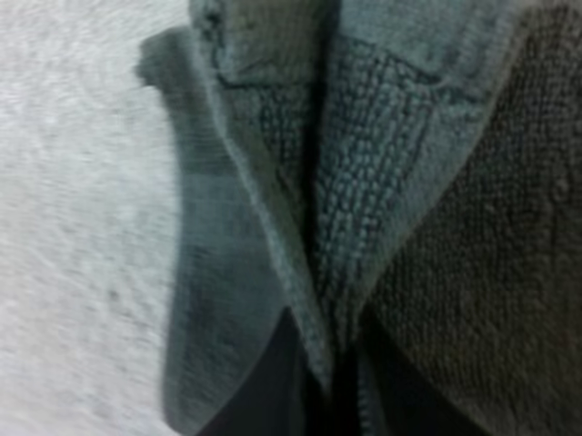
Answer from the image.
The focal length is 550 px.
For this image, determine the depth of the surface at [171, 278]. About 7.3 in
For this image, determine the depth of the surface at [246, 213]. About 5.8 in
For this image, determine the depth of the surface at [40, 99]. About 8.1 in
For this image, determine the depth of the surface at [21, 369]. About 9.1 in
